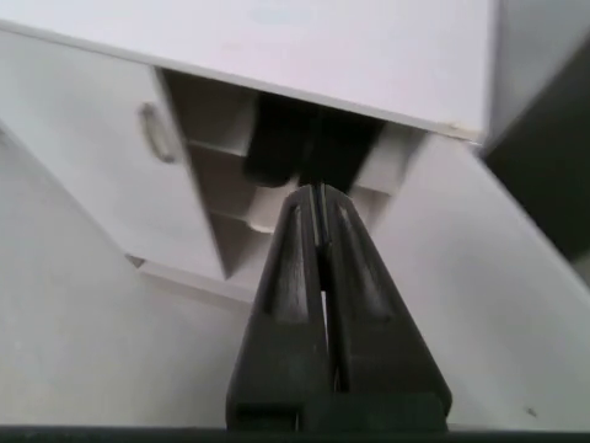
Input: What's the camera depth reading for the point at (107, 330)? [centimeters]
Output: 103.7
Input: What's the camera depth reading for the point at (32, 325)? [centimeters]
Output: 103.9
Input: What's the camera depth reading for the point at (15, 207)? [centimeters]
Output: 117.1
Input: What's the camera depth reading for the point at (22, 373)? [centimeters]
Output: 99.3
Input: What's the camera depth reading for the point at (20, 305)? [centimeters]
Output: 105.9
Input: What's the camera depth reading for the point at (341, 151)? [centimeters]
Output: 55.6
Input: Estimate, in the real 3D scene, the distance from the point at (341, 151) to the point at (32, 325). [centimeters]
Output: 96.8
